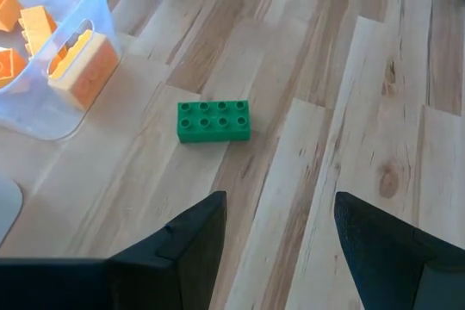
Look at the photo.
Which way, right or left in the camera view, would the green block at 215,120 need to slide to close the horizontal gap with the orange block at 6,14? left
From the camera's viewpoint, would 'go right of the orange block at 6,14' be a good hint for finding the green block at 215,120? yes
